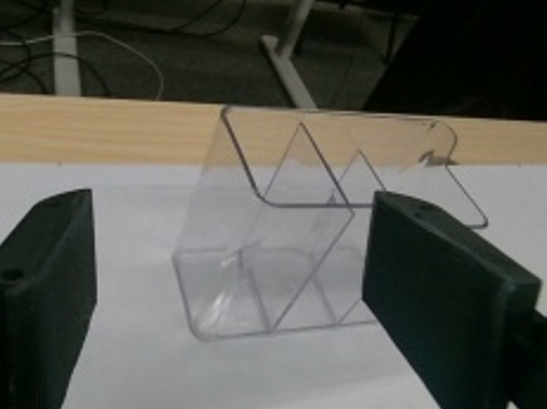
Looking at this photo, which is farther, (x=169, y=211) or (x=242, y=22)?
(x=242, y=22)

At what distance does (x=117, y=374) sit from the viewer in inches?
8.98

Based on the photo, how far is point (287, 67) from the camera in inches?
71.10

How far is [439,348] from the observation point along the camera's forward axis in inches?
3.46

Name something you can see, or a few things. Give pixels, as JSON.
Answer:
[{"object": "clear plastic box", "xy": [290, 235]}]

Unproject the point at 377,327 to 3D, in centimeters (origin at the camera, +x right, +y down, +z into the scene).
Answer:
(5.9, 7.2, 30.6)

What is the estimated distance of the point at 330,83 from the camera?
1852 mm

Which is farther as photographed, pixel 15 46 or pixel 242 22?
pixel 242 22

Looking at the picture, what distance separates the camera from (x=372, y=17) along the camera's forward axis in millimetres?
2422

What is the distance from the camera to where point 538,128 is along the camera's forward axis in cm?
62.4

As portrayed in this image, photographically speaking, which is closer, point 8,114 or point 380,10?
point 8,114

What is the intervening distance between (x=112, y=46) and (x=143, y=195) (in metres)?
1.449

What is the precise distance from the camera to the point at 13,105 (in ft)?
1.181

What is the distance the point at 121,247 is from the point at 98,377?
0.079m

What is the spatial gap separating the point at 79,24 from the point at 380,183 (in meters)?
1.610

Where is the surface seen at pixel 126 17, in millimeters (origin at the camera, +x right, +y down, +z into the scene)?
(-514, -653, 1761)

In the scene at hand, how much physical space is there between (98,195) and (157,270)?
0.210 feet

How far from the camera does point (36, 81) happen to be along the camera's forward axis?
1362 mm
